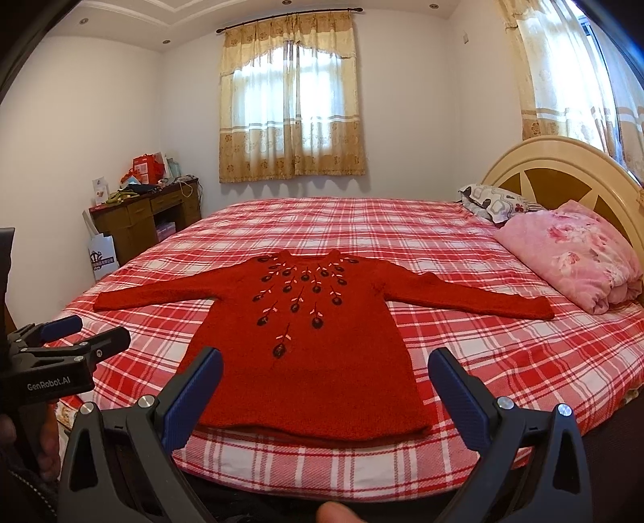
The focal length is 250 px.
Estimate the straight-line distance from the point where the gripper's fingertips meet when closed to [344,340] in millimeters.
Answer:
257

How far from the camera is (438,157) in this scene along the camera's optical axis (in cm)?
201.6

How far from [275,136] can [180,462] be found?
8.082 ft

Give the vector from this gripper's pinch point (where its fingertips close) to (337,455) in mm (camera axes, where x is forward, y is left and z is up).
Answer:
(92, -14, -160)

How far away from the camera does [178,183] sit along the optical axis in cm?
203.2

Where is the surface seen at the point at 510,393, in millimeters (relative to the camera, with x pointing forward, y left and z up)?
(222, -237, -147)

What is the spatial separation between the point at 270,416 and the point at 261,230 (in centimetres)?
79.8

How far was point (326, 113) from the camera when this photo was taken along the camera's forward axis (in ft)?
6.375

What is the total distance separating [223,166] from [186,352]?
242.3cm

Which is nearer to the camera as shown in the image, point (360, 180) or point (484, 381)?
point (484, 381)

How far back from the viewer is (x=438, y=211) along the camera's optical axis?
1192 millimetres

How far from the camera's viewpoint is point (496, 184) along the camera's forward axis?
4.380 feet

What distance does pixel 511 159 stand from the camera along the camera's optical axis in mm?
1102

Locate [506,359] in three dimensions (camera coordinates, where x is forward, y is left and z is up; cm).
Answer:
(27.6, -26.8, -12.1)

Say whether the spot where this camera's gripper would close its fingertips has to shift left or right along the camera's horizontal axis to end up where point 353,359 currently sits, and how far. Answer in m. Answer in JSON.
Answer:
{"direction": "right", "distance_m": 0.041}

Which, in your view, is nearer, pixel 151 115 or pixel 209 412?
pixel 209 412

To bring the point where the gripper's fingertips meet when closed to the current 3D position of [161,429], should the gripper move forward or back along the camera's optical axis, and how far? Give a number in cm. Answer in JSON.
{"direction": "back", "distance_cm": 7.0}

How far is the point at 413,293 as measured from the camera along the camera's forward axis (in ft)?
1.592

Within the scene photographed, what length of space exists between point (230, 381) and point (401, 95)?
254.2 centimetres

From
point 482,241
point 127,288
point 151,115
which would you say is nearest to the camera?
point 127,288

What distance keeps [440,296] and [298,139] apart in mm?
2126

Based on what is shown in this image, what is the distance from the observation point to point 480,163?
1581 mm

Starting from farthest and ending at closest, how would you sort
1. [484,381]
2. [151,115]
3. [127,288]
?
[151,115] → [127,288] → [484,381]

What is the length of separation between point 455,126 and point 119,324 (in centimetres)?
276.0

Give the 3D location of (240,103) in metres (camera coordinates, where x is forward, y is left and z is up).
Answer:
(1.946, 0.838, 1.750)

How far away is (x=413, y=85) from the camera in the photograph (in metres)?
1.726

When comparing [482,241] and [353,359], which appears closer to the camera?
[353,359]
